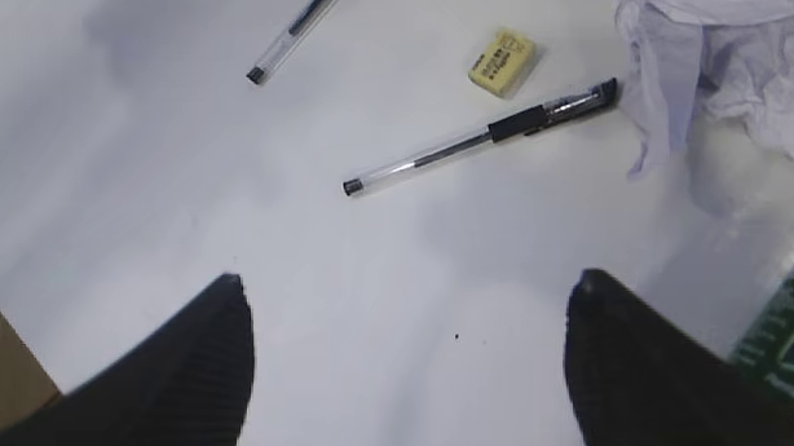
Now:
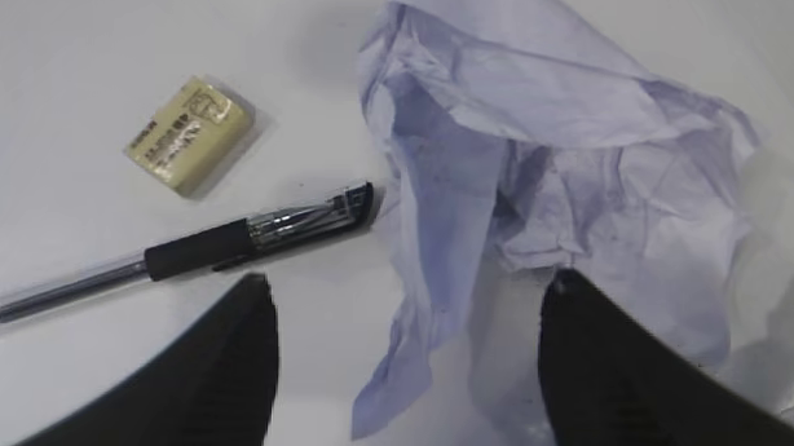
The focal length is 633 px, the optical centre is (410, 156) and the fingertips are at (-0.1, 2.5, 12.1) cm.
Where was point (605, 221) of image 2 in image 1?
[775, 82]
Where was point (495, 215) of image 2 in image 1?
[700, 85]
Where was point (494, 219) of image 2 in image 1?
[700, 87]
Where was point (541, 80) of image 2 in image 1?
out of view
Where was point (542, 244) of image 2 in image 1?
[733, 99]
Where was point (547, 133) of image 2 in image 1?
[730, 18]
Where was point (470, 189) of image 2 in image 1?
[683, 62]
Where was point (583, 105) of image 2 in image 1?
[750, 2]
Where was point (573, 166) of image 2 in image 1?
[751, 53]
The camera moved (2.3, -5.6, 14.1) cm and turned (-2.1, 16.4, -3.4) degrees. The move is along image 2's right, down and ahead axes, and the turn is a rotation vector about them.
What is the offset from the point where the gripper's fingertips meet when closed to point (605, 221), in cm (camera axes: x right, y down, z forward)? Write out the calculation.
Match in image 1: (775, 82)
Lens distortion: small
With the camera's turn undone = (775, 82) rotated by (2.1, -16.4, 3.4) degrees = (568, 82)
Shift in y = 82 - 221 = -139 px
Pixels from centre = 82 - 156 = -74 px
Depth = (focal length * move down - pixels from centre * move ahead) / shift = (633 * (-5.6) - (-74) * 14.1) / (-139) = (-3544.8 - (-1043.4)) / (-139) = -2501.4 / (-139) = 18.0 cm
Right of the camera = (x - centre x) * depth / focal length = (605 - 410) * 18.0 / 633 = 5.5 cm
Down from the camera = (y - centre y) * depth / focal length = (221 - 156) * 18.0 / 633 = 1.8 cm
Offset = (right, down, depth) - fingertips = (5.5, 1.8, 18.0) - (-0.1, 2.5, 12.1) = (5.6, -0.7, 5.9) cm
Is that point where the fingertips would close? no
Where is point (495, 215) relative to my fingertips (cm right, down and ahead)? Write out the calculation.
Match in image 1: (700, 85)
Lens distortion: small
With the camera's turn undone = (700, 85) rotated by (2.1, -16.4, 3.4) degrees = (506, 79)
Shift in y = 79 - 215 = -136 px
Pixels from centre = 79 - 156 = -77 px
Depth = (focal length * move down - pixels from centre * move ahead) / shift = (633 * (-5.6) - (-77) * 14.1) / (-136) = (-3544.8 - (-1085.7)) / (-136) = -2459.1 / (-136) = 18.1 cm
Right of the camera = (x - centre x) * depth / focal length = (495 - 410) * 18.1 / 633 = 2.4 cm
Down from the camera = (y - centre y) * depth / focal length = (215 - 156) * 18.1 / 633 = 1.7 cm
Offset = (right, down, depth) - fingertips = (2.4, 1.7, 18.1) - (-0.1, 2.5, 12.1) = (2.5, -0.8, 6.0) cm
Is that point where the fingertips would close? no
